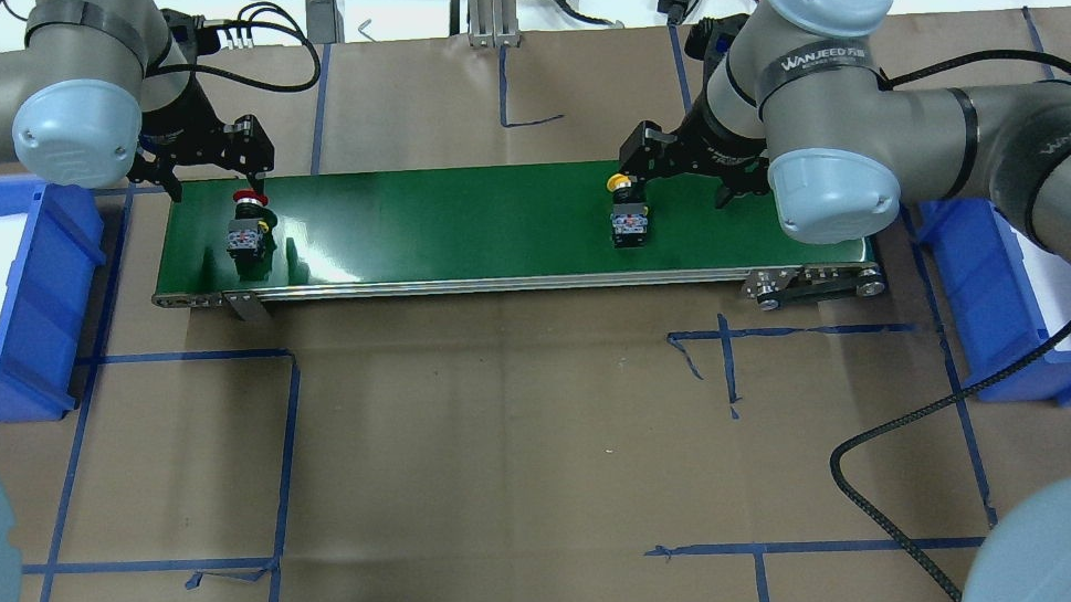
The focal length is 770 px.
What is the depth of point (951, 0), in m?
1.16
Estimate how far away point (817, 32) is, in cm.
50.8
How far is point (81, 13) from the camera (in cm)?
53.5
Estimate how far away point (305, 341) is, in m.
0.90
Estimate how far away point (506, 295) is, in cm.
90.5
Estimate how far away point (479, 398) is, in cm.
86.0
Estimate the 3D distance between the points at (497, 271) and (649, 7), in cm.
61.5
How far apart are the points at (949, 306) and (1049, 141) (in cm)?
46.4
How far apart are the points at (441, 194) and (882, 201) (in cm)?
51.2
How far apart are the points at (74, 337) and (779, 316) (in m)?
0.81
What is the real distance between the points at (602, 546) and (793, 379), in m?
0.28
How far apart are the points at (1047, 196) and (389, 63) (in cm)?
84.6
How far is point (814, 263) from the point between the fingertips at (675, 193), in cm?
17.0
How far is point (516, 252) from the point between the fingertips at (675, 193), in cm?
18.1
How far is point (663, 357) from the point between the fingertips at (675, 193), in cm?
18.1
